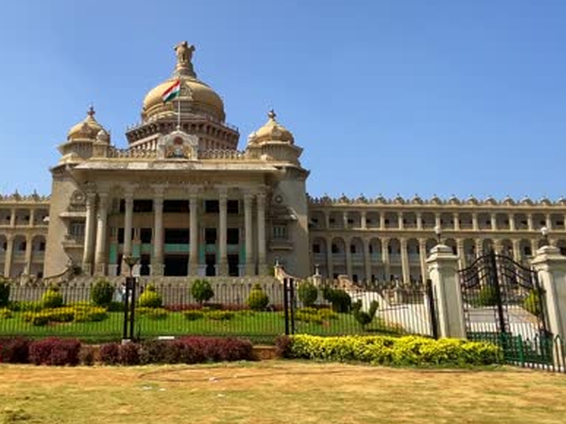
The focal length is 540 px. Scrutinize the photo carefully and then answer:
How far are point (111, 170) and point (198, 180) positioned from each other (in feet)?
23.0

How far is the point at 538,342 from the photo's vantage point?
1644 cm

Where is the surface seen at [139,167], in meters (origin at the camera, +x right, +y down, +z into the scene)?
(-11.56, -3.56, 42.05)

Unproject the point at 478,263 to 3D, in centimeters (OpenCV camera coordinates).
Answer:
(605, 162, 1829)

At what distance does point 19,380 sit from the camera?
11.2 m

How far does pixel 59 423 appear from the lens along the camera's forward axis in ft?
24.0

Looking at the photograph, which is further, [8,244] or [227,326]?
[8,244]

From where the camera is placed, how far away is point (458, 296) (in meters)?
17.1

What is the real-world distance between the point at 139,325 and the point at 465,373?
13863 millimetres

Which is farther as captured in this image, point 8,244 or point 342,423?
point 8,244

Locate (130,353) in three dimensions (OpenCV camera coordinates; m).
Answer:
(-4.26, 3.93, 14.71)

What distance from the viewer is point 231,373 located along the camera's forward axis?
13116mm

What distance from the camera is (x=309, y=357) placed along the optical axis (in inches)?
651

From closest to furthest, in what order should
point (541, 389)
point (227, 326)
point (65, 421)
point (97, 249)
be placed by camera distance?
point (65, 421) → point (541, 389) → point (227, 326) → point (97, 249)

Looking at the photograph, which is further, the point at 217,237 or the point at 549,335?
the point at 217,237

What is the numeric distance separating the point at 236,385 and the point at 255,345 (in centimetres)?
615

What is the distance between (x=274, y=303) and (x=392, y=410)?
22902mm

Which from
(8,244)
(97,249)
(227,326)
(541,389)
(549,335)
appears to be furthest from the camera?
(8,244)

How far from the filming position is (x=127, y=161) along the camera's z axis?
43307mm

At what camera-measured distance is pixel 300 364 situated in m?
15.1

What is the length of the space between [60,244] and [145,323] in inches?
1099

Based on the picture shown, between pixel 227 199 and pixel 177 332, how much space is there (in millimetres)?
25212

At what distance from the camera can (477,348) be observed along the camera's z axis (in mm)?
15208
